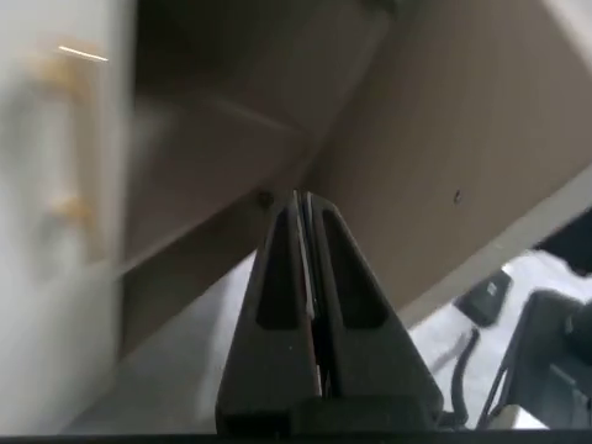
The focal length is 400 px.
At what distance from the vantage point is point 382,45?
18.92 inches

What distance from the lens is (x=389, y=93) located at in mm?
418

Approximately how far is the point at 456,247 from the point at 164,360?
65.8 cm

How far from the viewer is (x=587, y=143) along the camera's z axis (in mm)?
161

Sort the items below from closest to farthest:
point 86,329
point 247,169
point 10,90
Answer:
1. point 10,90
2. point 86,329
3. point 247,169

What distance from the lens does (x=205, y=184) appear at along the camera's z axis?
0.497 meters

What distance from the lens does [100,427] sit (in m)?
0.633

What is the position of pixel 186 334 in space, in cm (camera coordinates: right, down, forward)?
(-21.5, 22.2, 78.1)

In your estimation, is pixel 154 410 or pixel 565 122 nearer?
pixel 565 122

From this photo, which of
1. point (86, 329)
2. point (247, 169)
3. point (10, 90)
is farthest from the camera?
point (247, 169)

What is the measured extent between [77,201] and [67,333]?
0.599 ft

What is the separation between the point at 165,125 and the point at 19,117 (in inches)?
15.49

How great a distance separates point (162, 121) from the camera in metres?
0.533

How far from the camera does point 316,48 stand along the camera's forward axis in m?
0.534

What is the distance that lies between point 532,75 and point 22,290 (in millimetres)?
316

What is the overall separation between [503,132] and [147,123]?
43.9cm

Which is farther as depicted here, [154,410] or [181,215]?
[154,410]

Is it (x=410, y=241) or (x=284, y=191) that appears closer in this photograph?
(x=410, y=241)

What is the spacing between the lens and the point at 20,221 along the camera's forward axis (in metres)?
0.200

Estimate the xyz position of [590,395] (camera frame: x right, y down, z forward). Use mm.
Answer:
(365, 216, 514)

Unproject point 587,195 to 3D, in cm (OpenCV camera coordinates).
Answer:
(11.9, -1.1, 17.0)

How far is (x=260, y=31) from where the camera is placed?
22.32 inches

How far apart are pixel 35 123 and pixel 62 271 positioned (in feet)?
0.465
